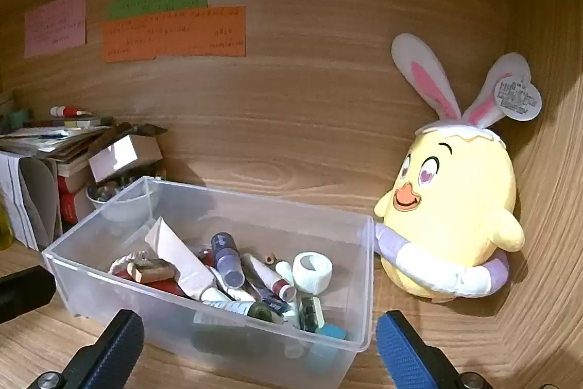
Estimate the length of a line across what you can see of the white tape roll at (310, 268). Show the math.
Real size ≈ 3.8 cm
Edges: (292, 269), (331, 276)
Size in the image = sqrt((331 - 292)^2 + (276 - 269)^2) = 40 px
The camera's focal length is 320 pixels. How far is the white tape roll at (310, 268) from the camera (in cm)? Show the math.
Depth = focal length * real size / size in the image = 320 * 3.8 / 40 = 30.4 cm
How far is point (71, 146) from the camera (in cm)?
34.0
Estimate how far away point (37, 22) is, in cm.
33.9
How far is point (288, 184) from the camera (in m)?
0.41
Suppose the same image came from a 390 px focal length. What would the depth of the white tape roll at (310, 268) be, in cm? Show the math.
Depth = focal length * real size / size in the image = 390 * 3.8 / 40 = 37.0 cm
